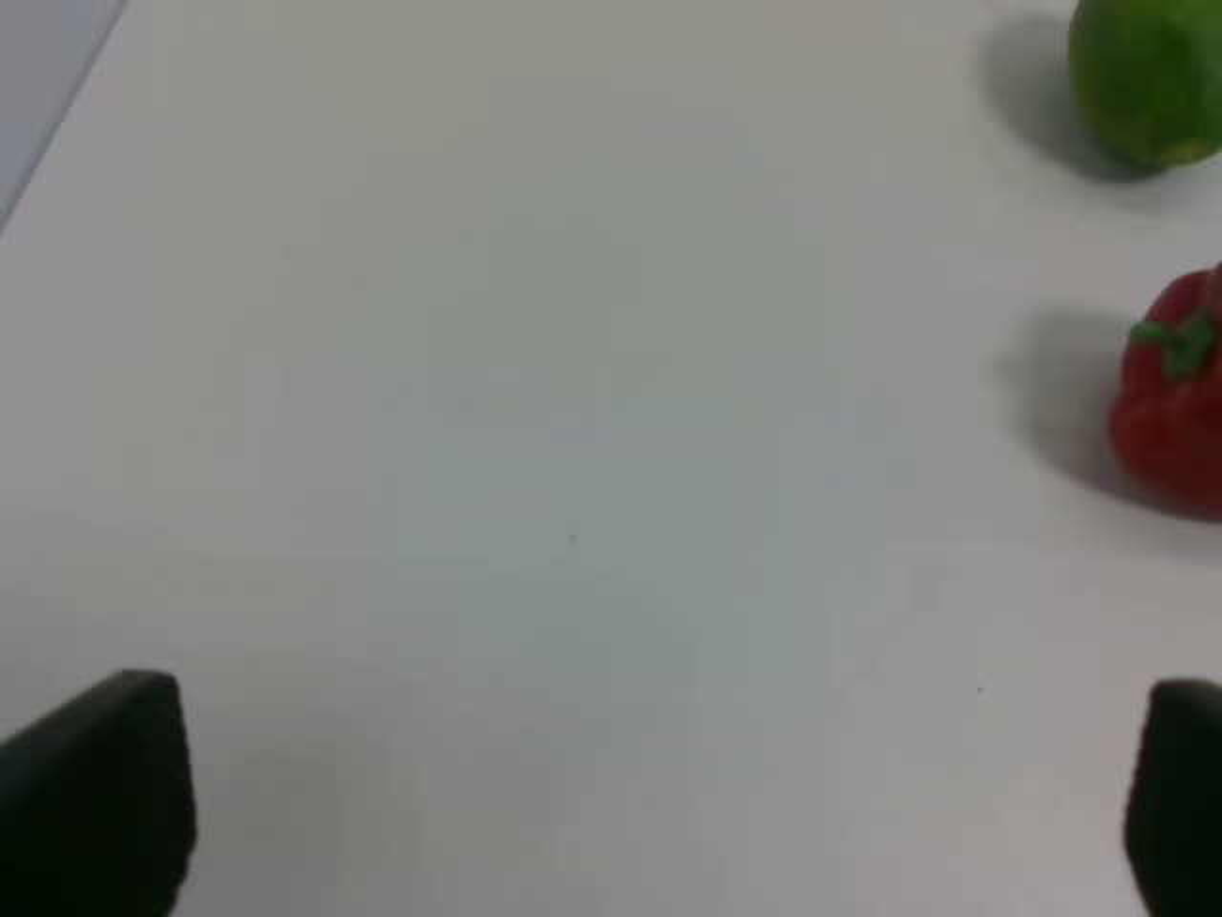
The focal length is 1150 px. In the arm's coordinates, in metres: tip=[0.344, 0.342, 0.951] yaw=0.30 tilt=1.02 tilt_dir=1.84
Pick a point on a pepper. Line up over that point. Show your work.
Pepper: at (1175, 392)
Where the gripper would land: below the picture
Error right in the picture ≈ 0.182 m
Error up in the picture ≈ 0.186 m
Picture right, in the arm's axes = (cos(yaw), sin(yaw)) = (cos(0.30), sin(0.30)) = (0.955, 0.296)
Picture up, in the arm's axes = (-sin(yaw), cos(yaw)) = (-0.296, 0.955)
Move = error right * picture right + error up * picture up = 0.182 * (0.955, 0.296) + 0.186 * (-0.296, 0.955) = (0.119, 0.232) m
Goal = tip + move = (0.344, 0.342) + (0.119, 0.232) = (0.463, 0.574) m
Length of the move = sqrt(0.119^2 + 0.232^2) = 0.261 m
Lined up already (within 0.02 m)? 0.261 >= 0.02, so no
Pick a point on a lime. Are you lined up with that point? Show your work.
Lime: at (1146, 81)
Where the gripper would land: below the picture
Error right in the picture ≈ 0.197 m
Error up in the picture ≈ 0.311 m
Picture right, in the arm's axes = (cos(yaw), sin(yaw)) = (cos(0.30), sin(0.30)) = (0.955, 0.296)
Picture up, in the arm's axes = (-sin(yaw), cos(yaw)) = (-0.296, 0.955)
Move = error right * picture right + error up * picture up = 0.197 * (0.955, 0.296) + 0.311 * (-0.296, 0.955) = (0.096, 0.355) m
Goal = tip + move = (0.344, 0.342) + (0.096, 0.355) = (0.440, 0.697) m
Length of the move = sqrt(0.096^2 + 0.355^2) = 0.368 m
Lined up (within 0.02 m)? 0.368 >= 0.02, so no
